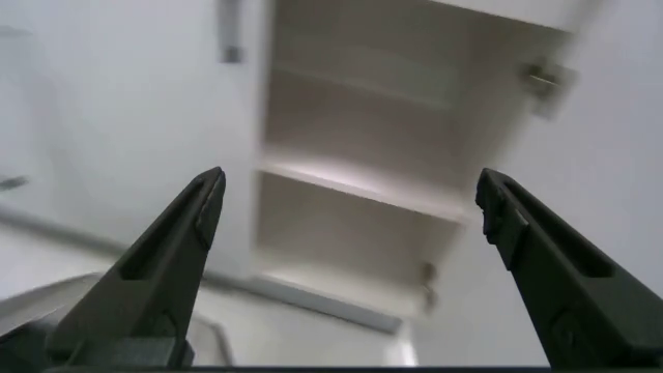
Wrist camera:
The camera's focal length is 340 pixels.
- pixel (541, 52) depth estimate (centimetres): 42.9
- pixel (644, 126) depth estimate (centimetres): 28.1
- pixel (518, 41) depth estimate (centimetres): 49.6
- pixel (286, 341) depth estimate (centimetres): 73.7
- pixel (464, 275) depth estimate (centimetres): 53.0
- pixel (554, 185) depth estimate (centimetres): 37.0
